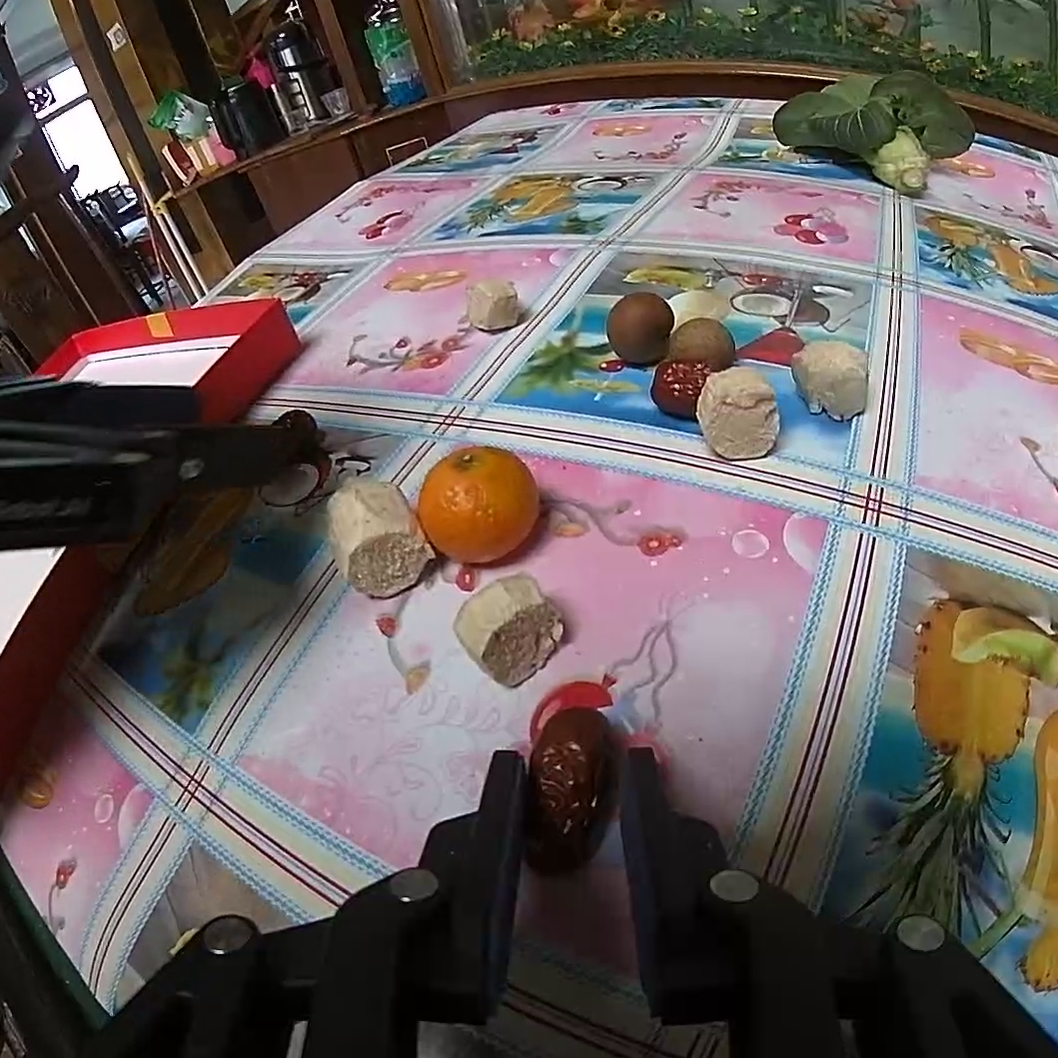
the orange at (477,506) width, estimated: 3.2 centimeters
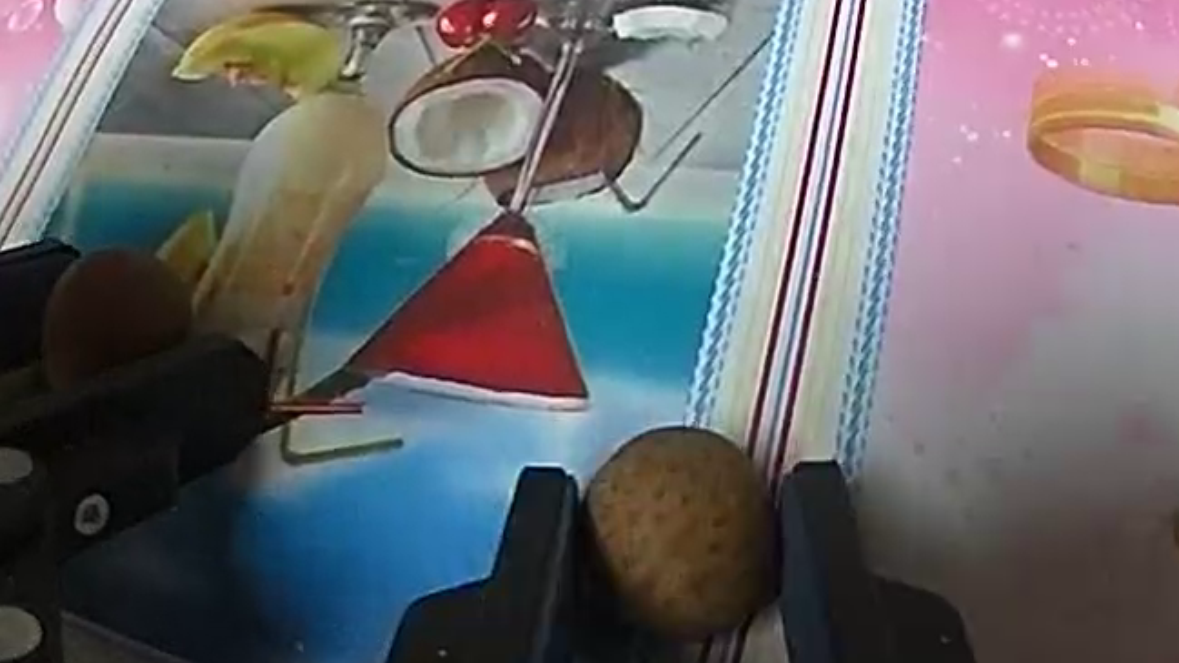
the small brown fruit at (678,505) width, estimated: 1.8 centimeters
